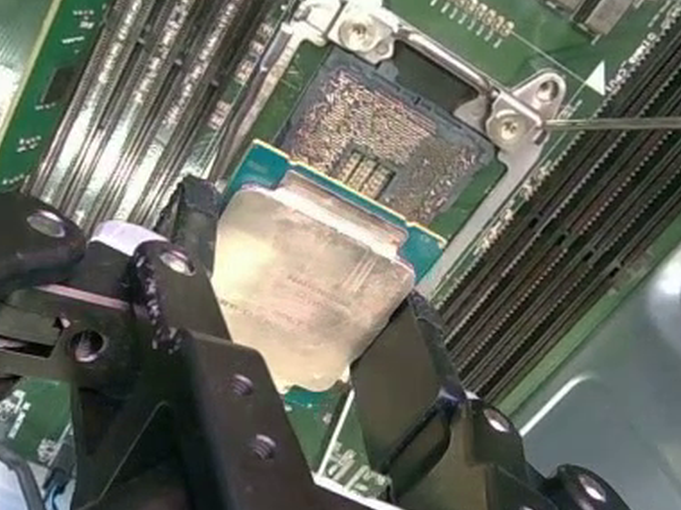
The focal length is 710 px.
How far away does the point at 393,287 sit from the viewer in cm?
14.6

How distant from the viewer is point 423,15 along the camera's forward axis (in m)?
0.182

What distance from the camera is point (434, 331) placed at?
5.63 inches

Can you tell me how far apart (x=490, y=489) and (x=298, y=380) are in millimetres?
67

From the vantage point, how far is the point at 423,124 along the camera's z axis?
191 mm

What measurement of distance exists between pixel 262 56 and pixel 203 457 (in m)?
0.131

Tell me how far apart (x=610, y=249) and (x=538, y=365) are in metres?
0.042

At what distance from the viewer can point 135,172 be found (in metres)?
0.190

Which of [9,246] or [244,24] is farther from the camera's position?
[244,24]

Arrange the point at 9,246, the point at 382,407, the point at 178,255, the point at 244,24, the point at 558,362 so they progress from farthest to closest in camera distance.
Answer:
the point at 558,362, the point at 244,24, the point at 382,407, the point at 178,255, the point at 9,246

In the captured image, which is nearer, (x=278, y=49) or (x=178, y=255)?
(x=178, y=255)

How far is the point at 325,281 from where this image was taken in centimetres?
14.3

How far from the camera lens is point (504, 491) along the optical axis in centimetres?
9.7

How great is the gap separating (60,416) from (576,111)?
0.597ft

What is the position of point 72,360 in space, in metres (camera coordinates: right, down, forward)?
(-0.039, 0.015, 0.099)

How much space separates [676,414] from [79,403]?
0.509 ft

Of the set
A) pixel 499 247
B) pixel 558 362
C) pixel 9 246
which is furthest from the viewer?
pixel 558 362

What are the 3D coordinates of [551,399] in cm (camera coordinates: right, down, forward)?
(6.7, 4.7, 23.3)

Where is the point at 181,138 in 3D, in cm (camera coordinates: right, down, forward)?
(-4.2, -3.1, 18.8)

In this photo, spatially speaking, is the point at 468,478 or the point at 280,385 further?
the point at 280,385

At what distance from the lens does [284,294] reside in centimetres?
14.4

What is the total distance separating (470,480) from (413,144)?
110mm

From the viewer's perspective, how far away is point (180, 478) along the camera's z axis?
0.242 ft
